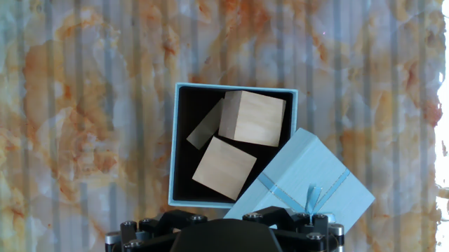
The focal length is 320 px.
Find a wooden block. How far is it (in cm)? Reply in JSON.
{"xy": [222, 172], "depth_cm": 38.7}
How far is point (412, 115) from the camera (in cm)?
44.7
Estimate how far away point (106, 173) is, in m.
0.441
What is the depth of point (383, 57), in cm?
44.4
